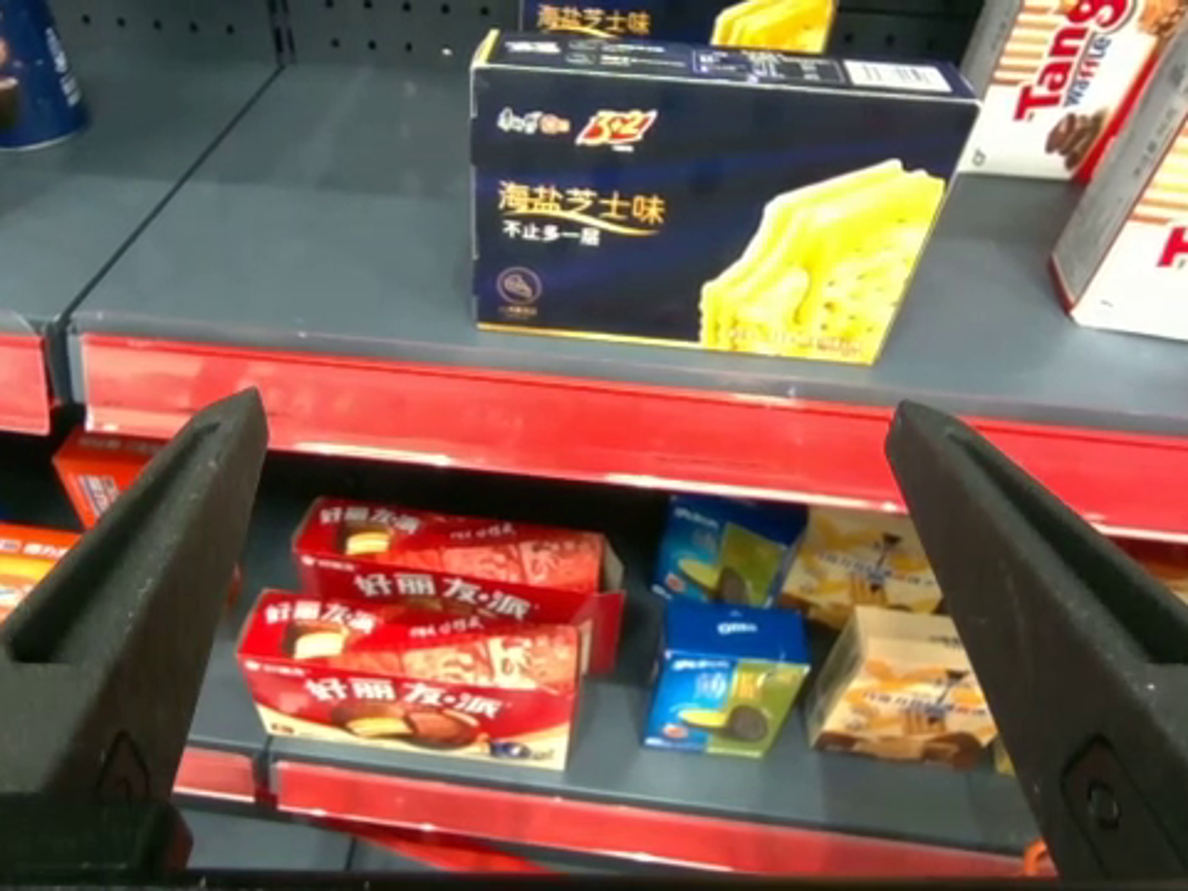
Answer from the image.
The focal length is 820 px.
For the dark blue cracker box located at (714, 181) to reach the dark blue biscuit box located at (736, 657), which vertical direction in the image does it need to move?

Down

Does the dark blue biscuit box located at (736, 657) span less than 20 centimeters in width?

Yes

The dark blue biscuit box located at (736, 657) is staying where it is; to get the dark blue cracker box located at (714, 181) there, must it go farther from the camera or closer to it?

Farther

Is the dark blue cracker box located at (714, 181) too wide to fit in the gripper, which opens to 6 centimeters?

Yes

